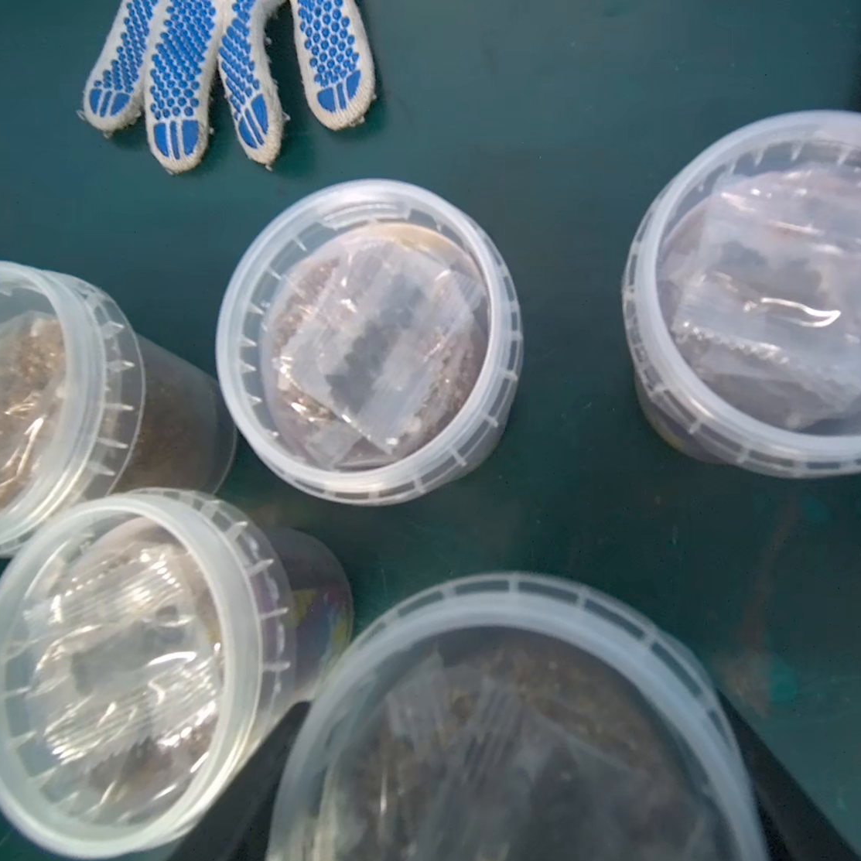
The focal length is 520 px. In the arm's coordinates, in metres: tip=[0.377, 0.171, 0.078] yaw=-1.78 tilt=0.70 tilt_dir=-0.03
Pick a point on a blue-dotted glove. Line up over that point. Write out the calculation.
Blue-dotted glove: pixel (194, 33)
Going straight down, the gripper lands at: (529, 678)
Error right in the image: about -0.132 m
Error up in the image: about 0.228 m
Image right, in the arm's axes = (cos(yaw), sin(yaw)) = (cos(-1.78), sin(-1.78)) = (-0.208, -0.978)
Image up, in the arm's axes = (-sin(yaw), cos(yaw)) = (0.978, -0.208)
Move = error right * image right + error up * image up = -0.132 * (-0.208, -0.978) + 0.228 * (0.978, -0.208) = (0.250, 0.082) m
New position = tip + move = (0.377, 0.171) + (0.250, 0.082) = (0.627, 0.253) m
Length of the move = sqrt(0.250^2 + 0.082^2) = 0.263 m
Lined up before the move (within 0.02 m)? 0.263 >= 0.02, so no
